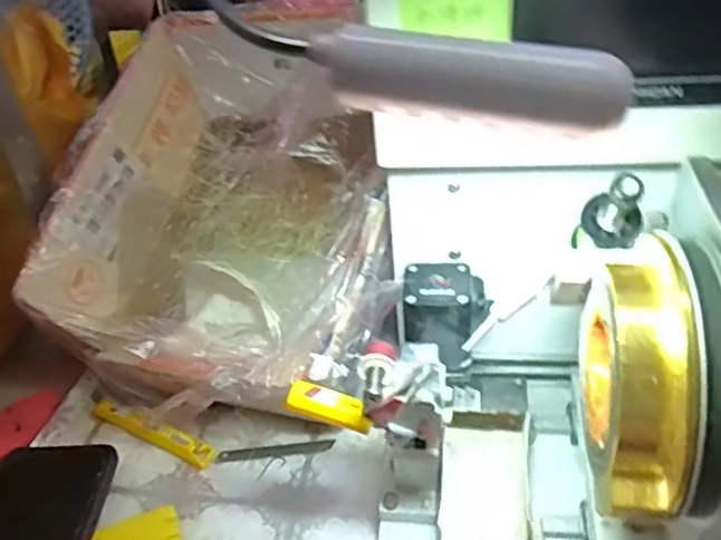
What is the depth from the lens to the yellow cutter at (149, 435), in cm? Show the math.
Edges: (97, 403), (213, 461)
Actual size across the line of sight ≈ 9.1 cm
Size in pixels = √((213 − 97)² + (461 − 403)²) = 130 px
Focal length ≈ 690 px
Distance = focal length × actual size / size in pixels = 690 × 9.1 / 130 = 48.3 cm
